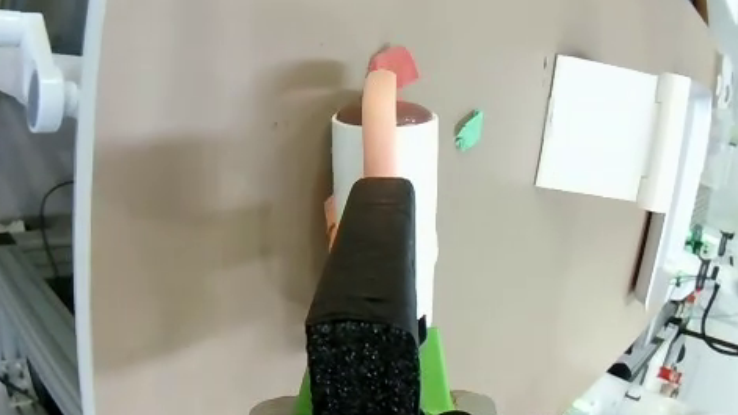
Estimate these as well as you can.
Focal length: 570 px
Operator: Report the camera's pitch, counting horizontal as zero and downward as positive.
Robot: 39°.
